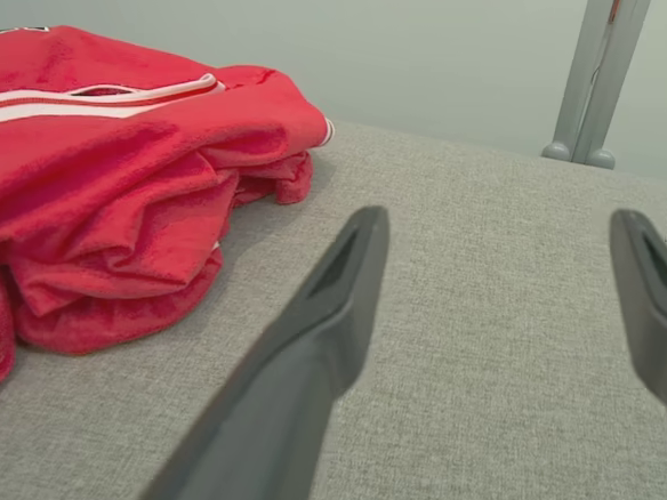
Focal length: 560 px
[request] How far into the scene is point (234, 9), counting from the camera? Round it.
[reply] Around 29 inches.
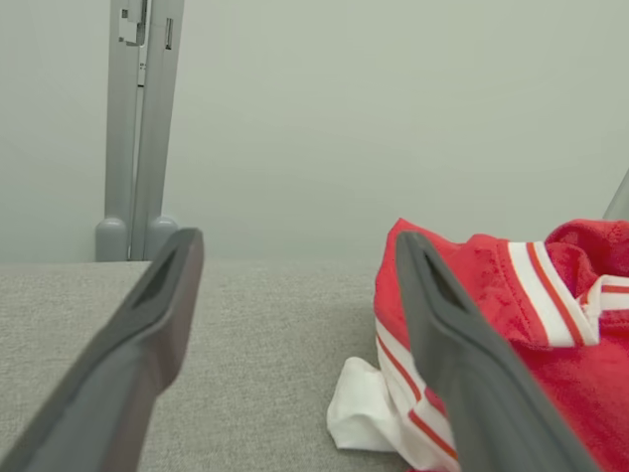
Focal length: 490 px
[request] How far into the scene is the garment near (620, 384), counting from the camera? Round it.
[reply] Around 7 inches.
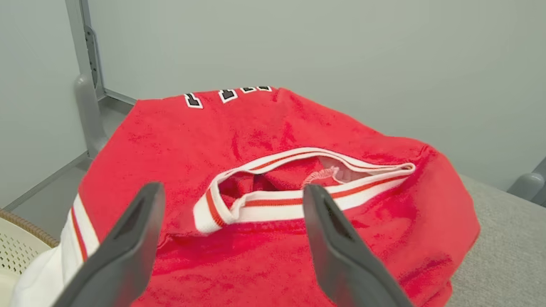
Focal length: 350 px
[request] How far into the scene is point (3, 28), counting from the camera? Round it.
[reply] Around 17 inches.
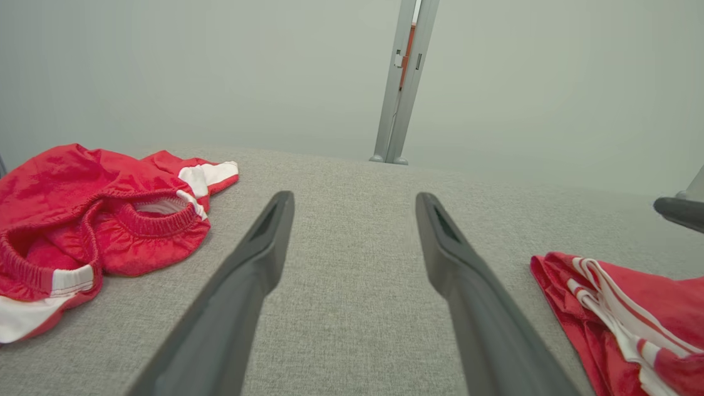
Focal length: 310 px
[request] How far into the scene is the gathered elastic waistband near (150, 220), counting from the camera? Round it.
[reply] Around 9 inches.
